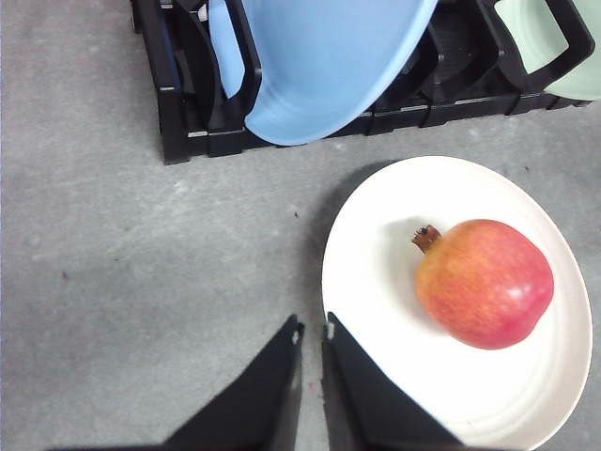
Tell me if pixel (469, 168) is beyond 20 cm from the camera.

yes

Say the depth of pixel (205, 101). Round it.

Its depth is about 29 cm.

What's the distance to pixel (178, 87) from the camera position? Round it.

The depth is 23 cm.

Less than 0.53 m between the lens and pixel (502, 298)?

yes

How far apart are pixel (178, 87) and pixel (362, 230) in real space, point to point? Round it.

Approximately 15 cm.

